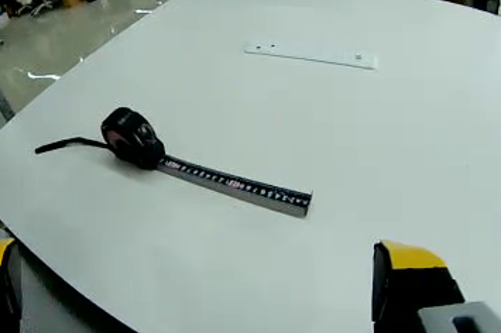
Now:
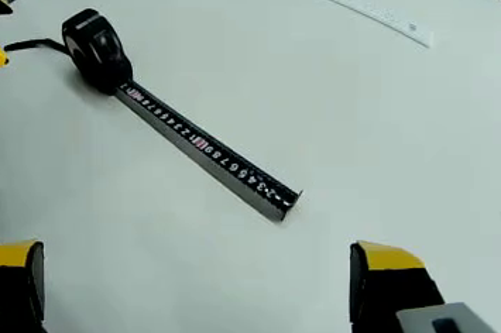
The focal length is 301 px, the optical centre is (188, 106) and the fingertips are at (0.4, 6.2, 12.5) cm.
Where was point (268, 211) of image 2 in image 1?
[294, 212]
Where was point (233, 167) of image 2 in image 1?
[262, 192]
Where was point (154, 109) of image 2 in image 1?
[192, 171]
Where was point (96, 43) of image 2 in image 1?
[139, 132]
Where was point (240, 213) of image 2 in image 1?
[271, 221]
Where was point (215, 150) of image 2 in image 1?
[246, 185]
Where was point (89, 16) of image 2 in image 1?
[125, 113]
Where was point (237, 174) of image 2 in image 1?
[267, 195]
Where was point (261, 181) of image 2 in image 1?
[284, 194]
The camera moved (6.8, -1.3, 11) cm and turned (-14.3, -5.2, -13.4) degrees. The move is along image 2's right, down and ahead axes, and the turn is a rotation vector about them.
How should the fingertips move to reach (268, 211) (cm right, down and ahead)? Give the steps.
Match in image 1: (294, 212)
Lens distortion: too large to triangulate
Estimated depth: about 23.6 cm
Right of the camera: about 6.8 cm
Down from the camera: about 8.9 cm
Offset = (right, down, depth) - fingertips = (6.8, 8.9, 23.6) - (0.4, 6.2, 12.5) = (6.4, 2.7, 11.1) cm
Between the fingers? no
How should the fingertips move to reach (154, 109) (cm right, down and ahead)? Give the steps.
Match in image 1: (192, 171)
Lens distortion: small
Corrected for the turn = (192, 171) rotated by (14.3, 5.2, 13.4) degrees = (213, 98)
Shift in x = 213 - 154 = 59 px
Pixels from centre = 213 - 188 = 25 px
Depth = (focal length * move right - pixels from centre * move ahead) / shift = (301 * 6.8 - 25 * 11) / 59 = (2046.8 - 275) / 59 = 1771.8 / 59 = 30.0 cm
Right of the camera = (x - centre x) * depth / focal length = (154 - 188) * 30.0 / 301 = -3.4 cm
Down from the camera = (y - centre y) * depth / focal length = (109 - 106) * 30.0 / 301 = 0.3 cm
Offset = (right, down, depth) - fingertips = (-3.4, 0.3, 30.0) - (0.4, 6.2, 12.5) = (-3.8, -5.9, 17.5) cm
Between the fingers? no
